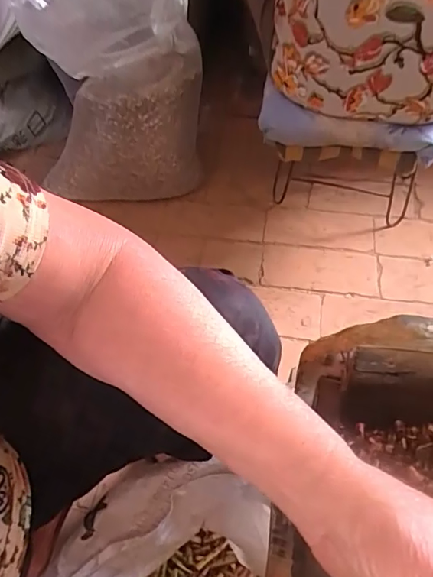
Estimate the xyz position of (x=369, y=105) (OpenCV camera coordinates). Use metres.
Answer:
(0.259, -0.313, 0.806)

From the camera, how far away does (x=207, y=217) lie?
1144 millimetres

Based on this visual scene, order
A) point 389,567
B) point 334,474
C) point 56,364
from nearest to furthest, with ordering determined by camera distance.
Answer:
point 389,567, point 334,474, point 56,364

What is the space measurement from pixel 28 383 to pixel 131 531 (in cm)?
21.5

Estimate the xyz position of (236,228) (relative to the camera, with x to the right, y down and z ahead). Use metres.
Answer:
(0.047, -0.143, 1.107)

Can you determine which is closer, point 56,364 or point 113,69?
point 56,364

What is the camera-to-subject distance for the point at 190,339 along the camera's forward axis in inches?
11.71

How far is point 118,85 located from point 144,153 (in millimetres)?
143

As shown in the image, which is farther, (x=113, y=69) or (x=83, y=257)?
(x=113, y=69)

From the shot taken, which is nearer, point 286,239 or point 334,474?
point 334,474

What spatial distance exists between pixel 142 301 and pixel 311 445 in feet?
0.443

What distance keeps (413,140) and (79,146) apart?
66.6cm

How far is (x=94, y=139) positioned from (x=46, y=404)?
727 millimetres

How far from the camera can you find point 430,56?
73.2cm

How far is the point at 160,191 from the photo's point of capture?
1.087 m

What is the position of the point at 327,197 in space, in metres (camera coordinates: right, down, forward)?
(0.263, -0.217, 1.124)

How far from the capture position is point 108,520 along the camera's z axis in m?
0.483

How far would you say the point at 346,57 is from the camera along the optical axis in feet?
2.449

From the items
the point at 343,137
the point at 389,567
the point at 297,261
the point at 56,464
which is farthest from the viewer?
the point at 297,261

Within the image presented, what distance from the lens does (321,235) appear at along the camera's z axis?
1078 millimetres

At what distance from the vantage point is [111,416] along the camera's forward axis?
37.3cm

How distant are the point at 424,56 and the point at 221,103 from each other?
2.116 feet

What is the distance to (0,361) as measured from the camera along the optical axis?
0.375 meters
